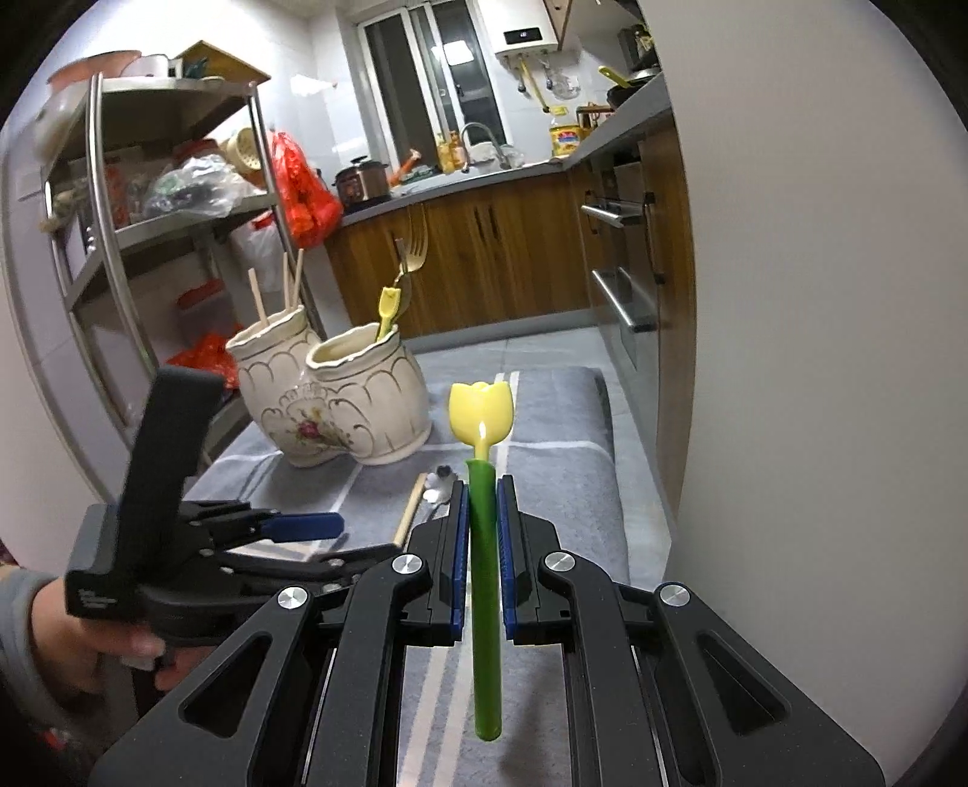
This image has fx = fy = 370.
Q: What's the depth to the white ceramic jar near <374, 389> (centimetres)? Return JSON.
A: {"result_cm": 26}
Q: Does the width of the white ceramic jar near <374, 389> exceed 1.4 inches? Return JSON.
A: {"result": true}
